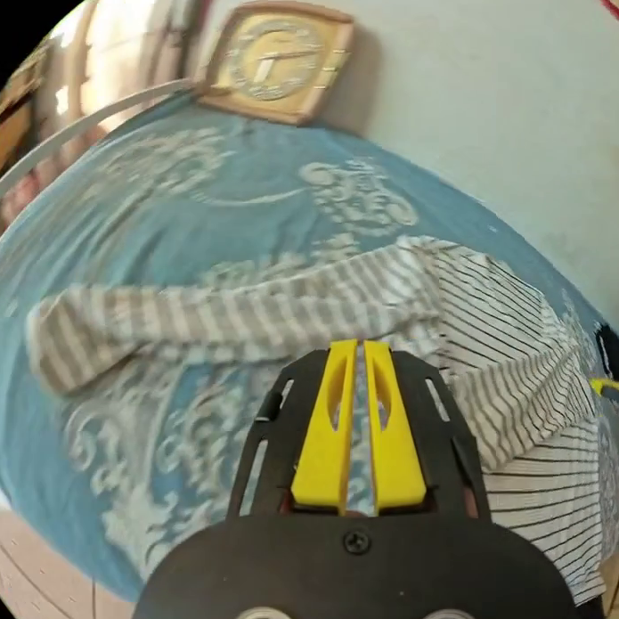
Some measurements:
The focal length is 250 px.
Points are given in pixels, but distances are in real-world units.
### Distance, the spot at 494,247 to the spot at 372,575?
70.7 cm

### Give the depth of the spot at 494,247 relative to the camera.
52.2 cm

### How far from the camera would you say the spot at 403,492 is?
5.1 cm

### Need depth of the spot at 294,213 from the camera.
39.0 cm

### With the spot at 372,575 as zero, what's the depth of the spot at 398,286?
30.5 cm

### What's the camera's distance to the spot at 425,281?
35.2 cm

